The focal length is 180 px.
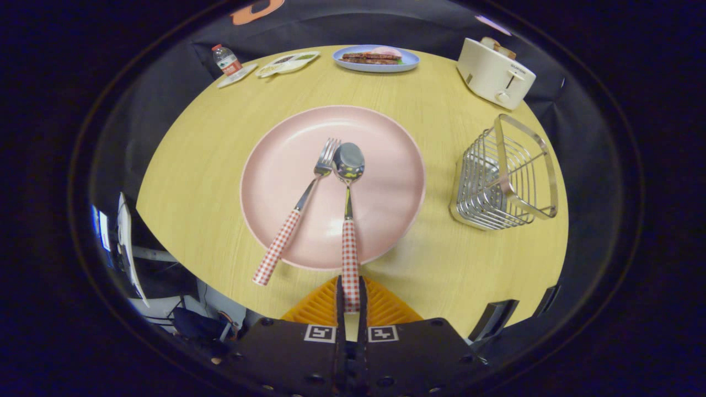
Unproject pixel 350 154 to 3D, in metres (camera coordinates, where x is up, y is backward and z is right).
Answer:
(0.063, -0.195, -0.008)

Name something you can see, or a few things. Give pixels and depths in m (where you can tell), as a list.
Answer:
- small white tray (287,63)
- fork (298,207): 0.174 m
- water bottle (226,59)
- sandwich (376,58)
- wire cutlery holder (504,176)
- pink plate (287,165): 0.200 m

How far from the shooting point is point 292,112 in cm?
24.1

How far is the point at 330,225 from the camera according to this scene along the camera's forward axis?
0.594 ft

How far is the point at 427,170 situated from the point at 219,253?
0.999 feet

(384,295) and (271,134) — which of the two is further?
(271,134)

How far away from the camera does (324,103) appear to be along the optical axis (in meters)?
0.24

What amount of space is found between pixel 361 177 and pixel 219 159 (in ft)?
0.80

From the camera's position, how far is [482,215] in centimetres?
13.4

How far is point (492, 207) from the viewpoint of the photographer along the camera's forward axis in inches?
4.68

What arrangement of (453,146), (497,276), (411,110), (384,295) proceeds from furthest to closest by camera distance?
(411,110)
(453,146)
(497,276)
(384,295)

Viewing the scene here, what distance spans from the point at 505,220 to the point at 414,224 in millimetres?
98

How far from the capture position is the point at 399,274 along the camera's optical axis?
16.8cm

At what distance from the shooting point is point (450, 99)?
0.24m

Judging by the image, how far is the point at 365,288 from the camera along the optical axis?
11.5 centimetres

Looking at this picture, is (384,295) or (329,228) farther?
(329,228)

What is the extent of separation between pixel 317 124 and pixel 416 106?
0.527ft

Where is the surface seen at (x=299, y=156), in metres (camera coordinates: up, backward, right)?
(0.064, -0.203, -0.072)
